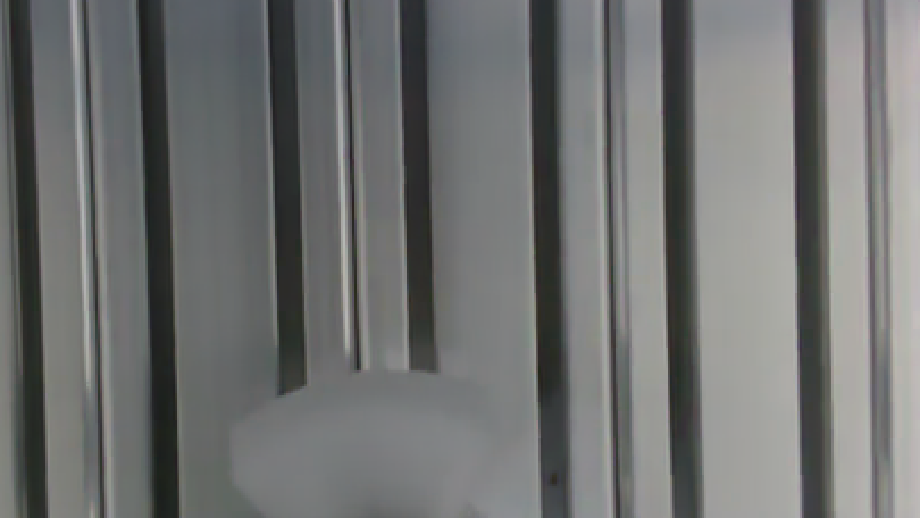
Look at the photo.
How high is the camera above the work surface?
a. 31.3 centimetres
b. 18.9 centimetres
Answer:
a
